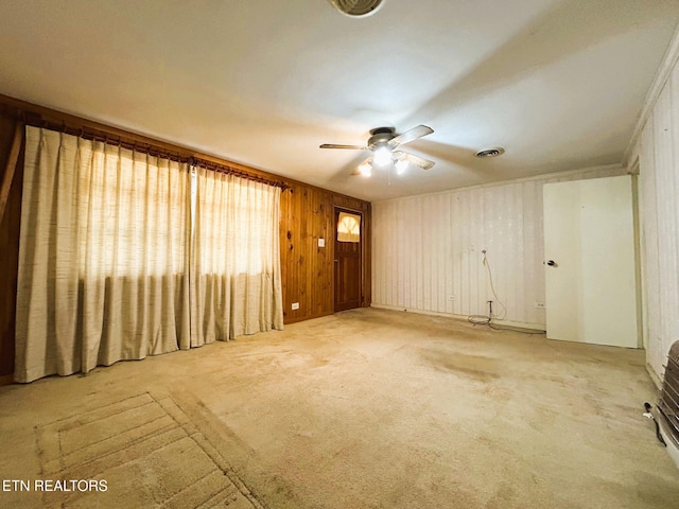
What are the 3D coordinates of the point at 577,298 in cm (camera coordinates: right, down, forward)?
(310, 57, 341)

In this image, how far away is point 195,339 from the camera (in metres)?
3.07

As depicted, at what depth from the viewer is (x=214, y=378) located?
229 cm

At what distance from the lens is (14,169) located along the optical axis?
2.19 meters

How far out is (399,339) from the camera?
11.4ft

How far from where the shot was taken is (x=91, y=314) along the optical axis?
2.42 meters

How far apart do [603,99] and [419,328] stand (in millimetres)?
3250

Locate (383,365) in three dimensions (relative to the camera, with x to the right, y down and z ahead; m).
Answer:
(0.44, 1.10, 2.61)

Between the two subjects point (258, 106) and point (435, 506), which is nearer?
point (435, 506)

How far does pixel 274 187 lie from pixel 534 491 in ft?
13.0

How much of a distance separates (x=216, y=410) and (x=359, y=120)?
2.62 m

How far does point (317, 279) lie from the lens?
4797 mm

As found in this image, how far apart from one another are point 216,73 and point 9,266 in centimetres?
237

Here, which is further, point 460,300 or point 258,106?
point 460,300

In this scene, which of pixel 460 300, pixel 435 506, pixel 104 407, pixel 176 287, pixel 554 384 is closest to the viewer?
pixel 435 506

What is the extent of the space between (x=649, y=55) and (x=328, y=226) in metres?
4.09

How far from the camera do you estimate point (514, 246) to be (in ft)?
14.0

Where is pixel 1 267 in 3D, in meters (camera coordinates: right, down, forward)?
(-2.78, 0.11, 2.16)

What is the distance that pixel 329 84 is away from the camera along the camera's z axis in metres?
1.96

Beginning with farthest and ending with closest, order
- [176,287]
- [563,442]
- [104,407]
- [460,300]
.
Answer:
[460,300] → [176,287] → [104,407] → [563,442]

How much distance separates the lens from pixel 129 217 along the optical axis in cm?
270

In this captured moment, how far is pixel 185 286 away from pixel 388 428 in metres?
2.64

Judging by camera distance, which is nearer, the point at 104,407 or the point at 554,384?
the point at 104,407
